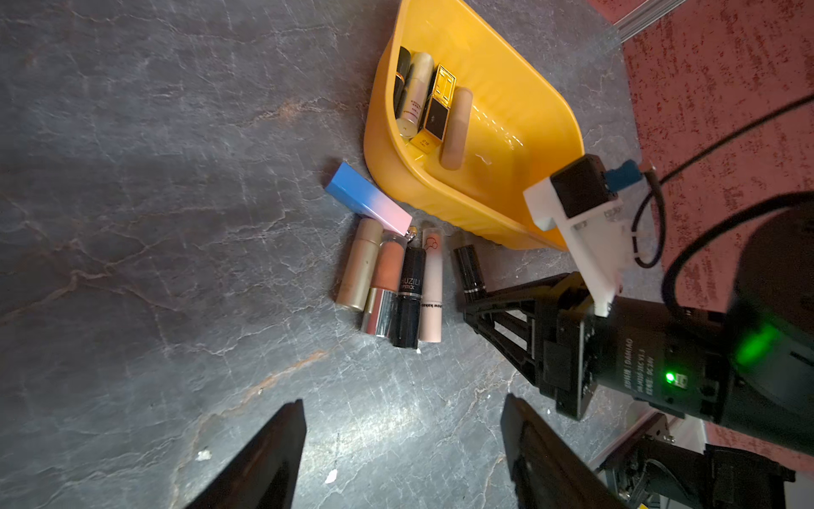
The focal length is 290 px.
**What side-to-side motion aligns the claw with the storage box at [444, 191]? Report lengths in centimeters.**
2.9 to the right

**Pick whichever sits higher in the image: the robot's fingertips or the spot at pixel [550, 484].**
the robot's fingertips

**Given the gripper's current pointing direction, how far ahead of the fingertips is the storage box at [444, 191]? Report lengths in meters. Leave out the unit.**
0.133

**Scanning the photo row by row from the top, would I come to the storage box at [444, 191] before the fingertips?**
yes

